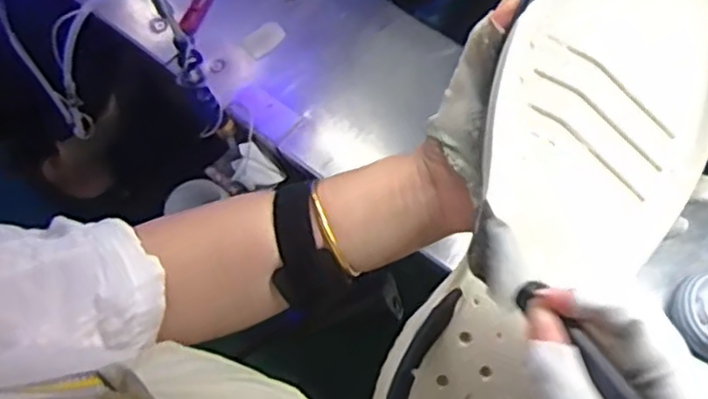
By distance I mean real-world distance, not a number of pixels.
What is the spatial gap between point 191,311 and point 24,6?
31.15 inches

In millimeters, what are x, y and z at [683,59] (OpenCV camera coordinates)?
(176, -75, 340)

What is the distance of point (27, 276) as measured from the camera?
0.329 m

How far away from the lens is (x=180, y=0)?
38.42 inches

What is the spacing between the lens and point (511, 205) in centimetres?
35.9

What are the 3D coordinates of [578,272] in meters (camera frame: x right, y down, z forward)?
(0.121, 0.040, 0.356)

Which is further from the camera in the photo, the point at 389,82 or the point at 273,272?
the point at 389,82

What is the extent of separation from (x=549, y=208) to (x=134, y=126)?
0.961 meters

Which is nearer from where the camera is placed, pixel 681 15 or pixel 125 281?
pixel 681 15

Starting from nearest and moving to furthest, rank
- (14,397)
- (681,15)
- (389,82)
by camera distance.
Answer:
(14,397)
(681,15)
(389,82)

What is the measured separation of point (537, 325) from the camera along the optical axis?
0.984ft

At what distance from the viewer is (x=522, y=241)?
0.358 meters

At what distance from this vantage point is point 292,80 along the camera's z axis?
881 millimetres

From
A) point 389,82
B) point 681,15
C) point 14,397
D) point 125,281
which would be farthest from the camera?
point 389,82

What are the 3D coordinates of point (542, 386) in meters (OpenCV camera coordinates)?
(0.079, 0.079, 0.280)

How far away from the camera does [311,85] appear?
875 mm

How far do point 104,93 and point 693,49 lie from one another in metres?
0.999

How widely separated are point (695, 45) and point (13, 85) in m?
1.086

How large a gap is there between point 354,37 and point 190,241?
21.28 inches

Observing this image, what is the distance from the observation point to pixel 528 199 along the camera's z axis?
360 millimetres

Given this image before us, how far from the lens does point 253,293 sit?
414 mm

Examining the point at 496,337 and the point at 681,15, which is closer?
the point at 681,15

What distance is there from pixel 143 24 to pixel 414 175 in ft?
2.257
